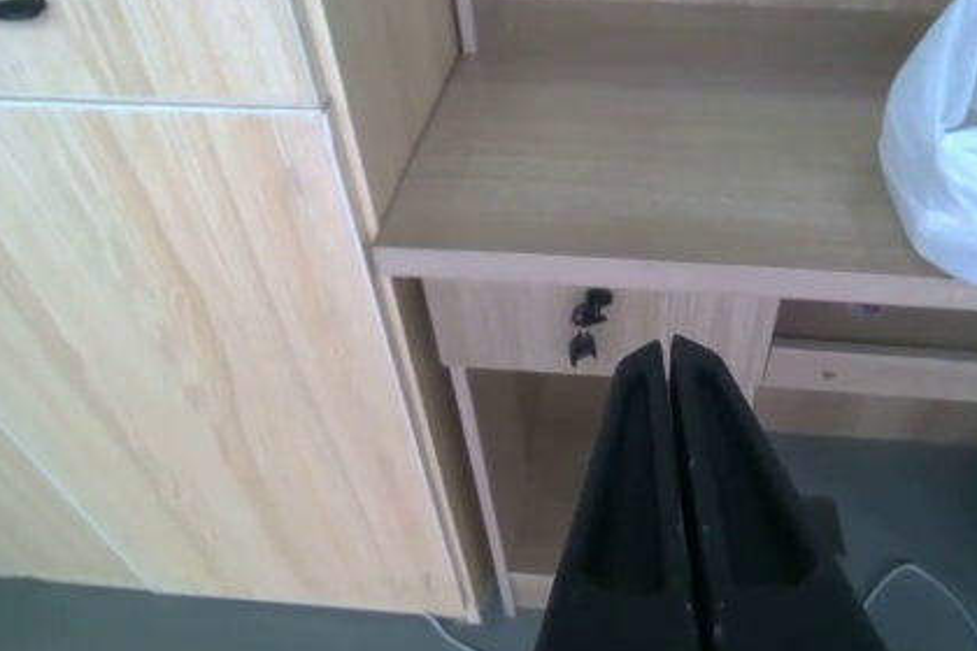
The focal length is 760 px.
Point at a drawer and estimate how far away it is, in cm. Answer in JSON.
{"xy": [505, 328], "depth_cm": 60.8}
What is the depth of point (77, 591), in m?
1.016
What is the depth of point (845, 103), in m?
0.674
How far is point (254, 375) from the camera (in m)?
0.644
